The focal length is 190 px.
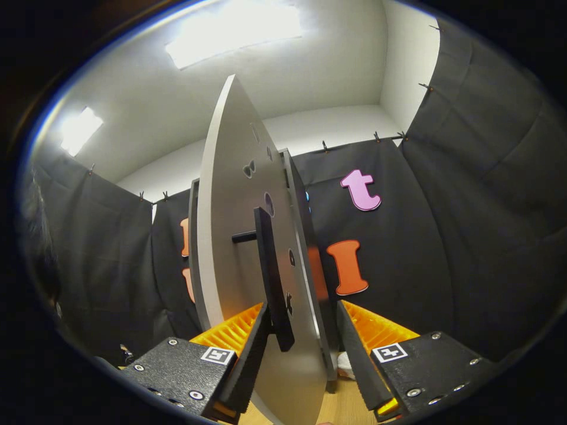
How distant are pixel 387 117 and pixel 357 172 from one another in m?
1.466

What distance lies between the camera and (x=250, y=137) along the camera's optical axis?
26.4cm

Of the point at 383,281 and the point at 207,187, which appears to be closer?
the point at 207,187

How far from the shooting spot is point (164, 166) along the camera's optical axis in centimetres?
228.8

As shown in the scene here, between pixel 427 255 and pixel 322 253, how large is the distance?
44.4 cm

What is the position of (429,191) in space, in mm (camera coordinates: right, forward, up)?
(659, 683, 116)

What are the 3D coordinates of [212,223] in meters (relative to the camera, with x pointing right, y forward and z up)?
(-0.048, 0.122, -0.008)

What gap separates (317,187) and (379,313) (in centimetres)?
68.8

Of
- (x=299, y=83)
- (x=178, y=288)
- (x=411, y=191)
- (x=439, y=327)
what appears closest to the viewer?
(x=439, y=327)

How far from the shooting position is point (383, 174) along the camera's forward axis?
2.642 feet

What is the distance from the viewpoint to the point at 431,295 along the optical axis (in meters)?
0.509

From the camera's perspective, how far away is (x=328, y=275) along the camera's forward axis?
0.694 m

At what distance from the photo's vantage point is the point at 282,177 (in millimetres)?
437

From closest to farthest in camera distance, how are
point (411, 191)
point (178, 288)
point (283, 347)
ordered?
point (283, 347) < point (411, 191) < point (178, 288)

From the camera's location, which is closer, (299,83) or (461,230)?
(461,230)

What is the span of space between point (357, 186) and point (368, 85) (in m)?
1.694

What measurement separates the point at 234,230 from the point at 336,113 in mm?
2232

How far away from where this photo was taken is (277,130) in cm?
197.4

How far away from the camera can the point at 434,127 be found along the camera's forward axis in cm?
55.0

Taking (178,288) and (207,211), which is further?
(178,288)

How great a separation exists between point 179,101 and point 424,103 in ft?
7.194

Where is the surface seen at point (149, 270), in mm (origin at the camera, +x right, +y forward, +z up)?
(-891, 976, -413)

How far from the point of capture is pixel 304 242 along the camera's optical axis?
375mm
